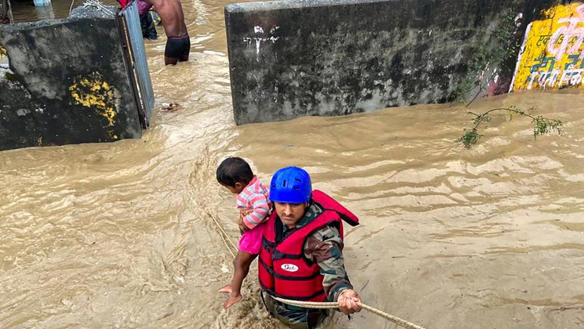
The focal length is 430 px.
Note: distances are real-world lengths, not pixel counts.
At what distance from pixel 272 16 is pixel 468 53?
7.81 feet

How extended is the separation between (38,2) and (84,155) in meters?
8.86

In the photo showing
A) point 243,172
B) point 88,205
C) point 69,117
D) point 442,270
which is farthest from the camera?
point 69,117

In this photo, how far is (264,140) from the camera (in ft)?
15.3

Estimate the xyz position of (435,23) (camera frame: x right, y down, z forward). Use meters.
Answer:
(1.61, -1.57, 4.77)

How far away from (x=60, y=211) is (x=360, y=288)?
2.69 m

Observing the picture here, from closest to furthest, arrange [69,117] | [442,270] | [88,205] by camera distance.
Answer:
[442,270] < [88,205] < [69,117]

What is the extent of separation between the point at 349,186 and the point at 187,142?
1.94m

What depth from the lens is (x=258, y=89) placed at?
478cm

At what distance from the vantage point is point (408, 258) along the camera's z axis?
3139 millimetres

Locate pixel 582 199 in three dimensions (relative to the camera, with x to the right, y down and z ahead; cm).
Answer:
(248, 30, 365)

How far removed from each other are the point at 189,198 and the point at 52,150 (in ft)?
6.22

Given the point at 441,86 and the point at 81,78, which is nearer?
the point at 81,78

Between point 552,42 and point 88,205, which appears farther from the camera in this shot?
point 552,42

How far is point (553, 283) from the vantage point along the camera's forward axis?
2887mm

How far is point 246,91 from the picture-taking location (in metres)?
4.77

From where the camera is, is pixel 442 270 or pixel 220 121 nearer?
pixel 442 270

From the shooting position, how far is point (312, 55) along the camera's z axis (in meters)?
4.66

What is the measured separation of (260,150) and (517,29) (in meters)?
3.30

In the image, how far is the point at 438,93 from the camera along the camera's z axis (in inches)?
206

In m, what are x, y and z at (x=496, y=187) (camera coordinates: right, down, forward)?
(1.84, 0.20, 3.83)

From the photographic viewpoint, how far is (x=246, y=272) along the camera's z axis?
106 inches

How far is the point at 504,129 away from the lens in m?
4.61
